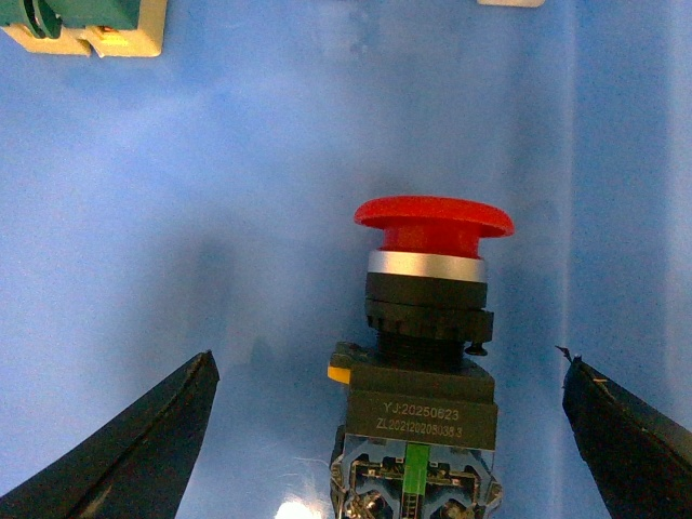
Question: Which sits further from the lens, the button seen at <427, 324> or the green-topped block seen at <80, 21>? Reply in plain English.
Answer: The green-topped block is the more distant one.

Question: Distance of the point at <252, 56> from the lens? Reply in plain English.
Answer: I'd say 13.7 centimetres.

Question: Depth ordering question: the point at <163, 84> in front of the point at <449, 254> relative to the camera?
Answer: no

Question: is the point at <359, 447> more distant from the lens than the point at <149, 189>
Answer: no

